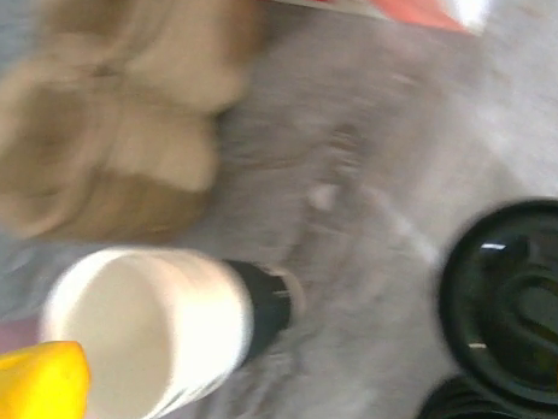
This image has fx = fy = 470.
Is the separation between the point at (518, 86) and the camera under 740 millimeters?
Yes
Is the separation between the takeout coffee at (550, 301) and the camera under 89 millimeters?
No
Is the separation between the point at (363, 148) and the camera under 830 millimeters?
Yes
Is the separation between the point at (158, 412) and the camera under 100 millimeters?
No
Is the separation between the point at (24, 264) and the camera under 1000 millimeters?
Yes
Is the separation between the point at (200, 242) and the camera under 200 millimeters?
No
